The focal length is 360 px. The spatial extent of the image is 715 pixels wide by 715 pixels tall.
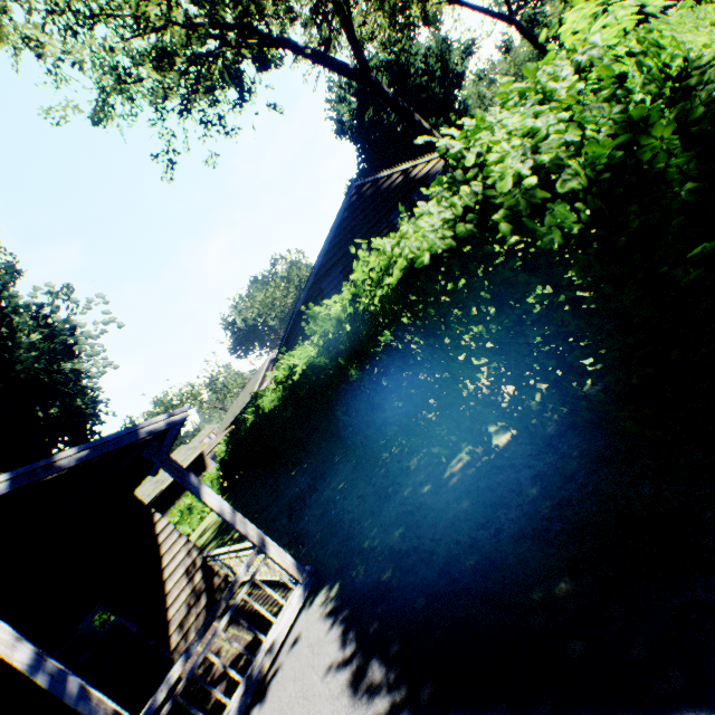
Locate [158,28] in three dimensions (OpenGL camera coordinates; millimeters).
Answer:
(-8589, 14171, -15398)

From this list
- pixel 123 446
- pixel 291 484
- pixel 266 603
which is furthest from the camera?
pixel 291 484

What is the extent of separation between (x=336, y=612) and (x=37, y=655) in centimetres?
356

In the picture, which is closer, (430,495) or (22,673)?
(430,495)

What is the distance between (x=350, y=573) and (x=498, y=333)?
14.5 ft

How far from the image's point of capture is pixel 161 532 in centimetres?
938

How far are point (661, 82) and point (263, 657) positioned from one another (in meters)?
7.59

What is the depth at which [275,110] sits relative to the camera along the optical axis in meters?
16.6

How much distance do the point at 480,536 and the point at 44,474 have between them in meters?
5.39

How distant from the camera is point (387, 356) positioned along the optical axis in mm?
4641

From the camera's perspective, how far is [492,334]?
10.4 feet

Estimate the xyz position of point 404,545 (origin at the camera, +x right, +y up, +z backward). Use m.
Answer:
(0.65, -2.57, -4.89)

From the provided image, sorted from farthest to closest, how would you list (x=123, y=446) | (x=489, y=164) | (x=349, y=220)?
(x=349, y=220) > (x=123, y=446) > (x=489, y=164)

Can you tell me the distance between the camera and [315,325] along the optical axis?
5465 mm

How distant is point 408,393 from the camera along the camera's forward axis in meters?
4.87

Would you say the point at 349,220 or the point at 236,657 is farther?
the point at 349,220

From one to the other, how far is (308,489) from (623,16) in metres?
11.0

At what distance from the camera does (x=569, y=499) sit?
3.38m

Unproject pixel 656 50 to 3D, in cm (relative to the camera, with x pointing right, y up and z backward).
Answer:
(187, 192, -224)

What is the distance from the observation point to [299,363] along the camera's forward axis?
6000 millimetres

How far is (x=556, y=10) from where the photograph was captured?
36.3 m

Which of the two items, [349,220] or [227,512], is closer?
[227,512]

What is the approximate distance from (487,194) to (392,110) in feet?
50.4
